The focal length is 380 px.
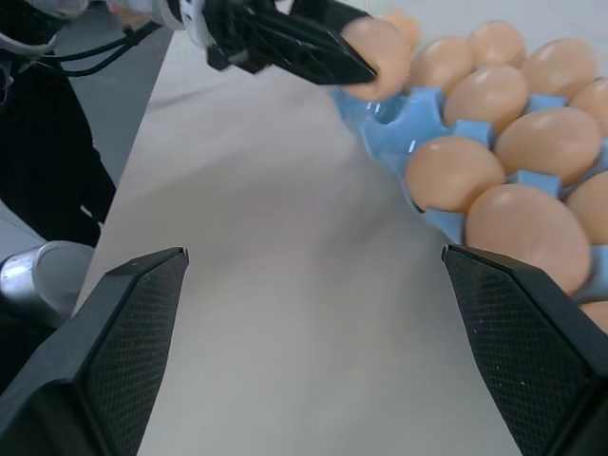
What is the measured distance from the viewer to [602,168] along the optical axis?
6.72 inches

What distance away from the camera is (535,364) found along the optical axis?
0.066 metres

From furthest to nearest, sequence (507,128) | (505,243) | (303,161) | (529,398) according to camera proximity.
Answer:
(303,161) → (507,128) → (505,243) → (529,398)

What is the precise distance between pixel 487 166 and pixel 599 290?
6.7cm

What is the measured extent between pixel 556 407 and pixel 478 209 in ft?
0.371

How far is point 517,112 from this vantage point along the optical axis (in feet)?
0.668

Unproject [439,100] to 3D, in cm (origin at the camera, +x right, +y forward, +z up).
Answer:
(8.6, 22.9, 7.9)

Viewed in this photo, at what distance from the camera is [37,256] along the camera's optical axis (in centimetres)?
33.7

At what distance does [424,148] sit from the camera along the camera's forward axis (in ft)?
0.609

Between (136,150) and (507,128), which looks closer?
(507,128)

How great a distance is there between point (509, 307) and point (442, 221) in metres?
0.109

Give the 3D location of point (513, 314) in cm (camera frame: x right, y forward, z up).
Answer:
(4.1, 7.1, -1.7)

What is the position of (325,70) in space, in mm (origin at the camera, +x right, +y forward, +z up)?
(14, 197, 83)

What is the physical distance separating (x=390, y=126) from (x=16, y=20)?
0.982 feet

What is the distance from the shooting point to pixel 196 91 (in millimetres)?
335

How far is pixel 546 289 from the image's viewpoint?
0.070m

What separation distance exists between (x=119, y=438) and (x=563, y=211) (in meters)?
0.164

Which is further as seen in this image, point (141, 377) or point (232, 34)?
point (232, 34)

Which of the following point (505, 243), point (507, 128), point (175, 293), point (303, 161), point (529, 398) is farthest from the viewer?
point (303, 161)

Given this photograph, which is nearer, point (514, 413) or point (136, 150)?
point (514, 413)

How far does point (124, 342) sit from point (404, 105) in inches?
8.15

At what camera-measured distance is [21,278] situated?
322mm

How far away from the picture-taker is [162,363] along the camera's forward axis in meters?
0.082
